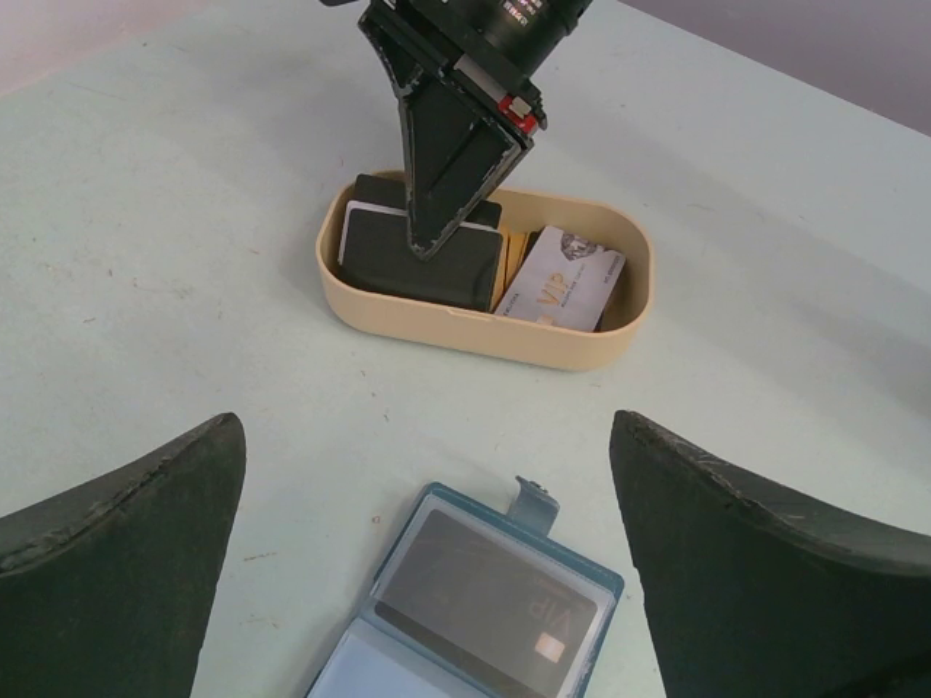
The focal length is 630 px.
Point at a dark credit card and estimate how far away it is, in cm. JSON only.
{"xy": [474, 602], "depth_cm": 27.5}
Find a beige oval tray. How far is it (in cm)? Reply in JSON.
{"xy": [390, 316], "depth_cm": 34.3}
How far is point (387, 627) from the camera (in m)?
0.272
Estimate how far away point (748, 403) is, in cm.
35.3
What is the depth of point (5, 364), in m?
0.351
